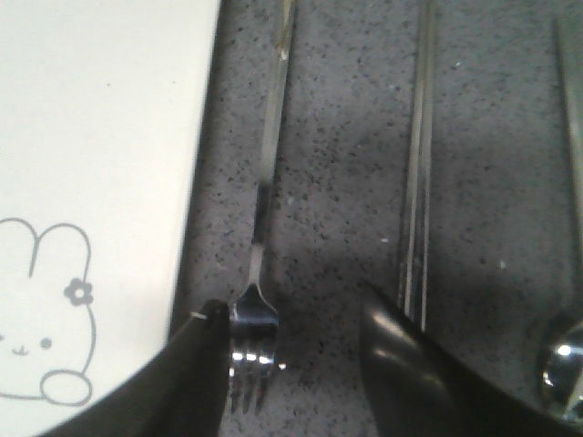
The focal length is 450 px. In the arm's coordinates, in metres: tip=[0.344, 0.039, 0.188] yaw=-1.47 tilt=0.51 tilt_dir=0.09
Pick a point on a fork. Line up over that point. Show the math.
Fork: pixel (264, 200)
Going straight down, the gripper lands at: (298, 309)
Offset right in the image: about -0.013 m
Offset up in the image: about 0.047 m
Image right, in the arm's axes = (cos(yaw), sin(yaw)) = (cos(-1.47), sin(-1.47)) = (0.101, -0.995)
Image up, in the arm's axes = (-sin(yaw), cos(yaw)) = (0.995, 0.101)
Move = offset right * image right + offset up * image up = -0.013 * (0.101, -0.995) + 0.047 * (0.995, 0.101) = (0.045, 0.018) m
Goal = tip + move = (0.344, 0.039) + (0.045, 0.018) = (0.389, 0.057) m
Distance to move = sqrt(0.045^2 + 0.018^2) = 0.048 m
Already lined up (within 0.02 m)? 0.048 >= 0.02, so no
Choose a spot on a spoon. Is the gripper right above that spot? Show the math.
Spoon: pixel (562, 360)
Going straight down, the gripper lands at: (298, 309)
Offset right in the image: about 0.114 m
Offset up in the image: about -0.025 m
Image right, in the arm's axes = (cos(yaw), sin(yaw)) = (cos(-1.47), sin(-1.47)) = (0.101, -0.995)
Image up, in the arm's axes = (-sin(yaw), cos(yaw)) = (0.995, 0.101)
Move = offset right * image right + offset up * image up = 0.114 * (0.101, -0.995) + (-0.025) * (0.995, 0.101) = (-0.013, -0.116) m
Goal = tip + move = (0.344, 0.039) + (-0.013, -0.116) = (0.331, -0.077) m
Distance to move = sqrt((-0.013)^2 + (-0.116)^2) = 0.117 m
Lined up (within 0.02 m)? 0.117 >= 0.02, so no
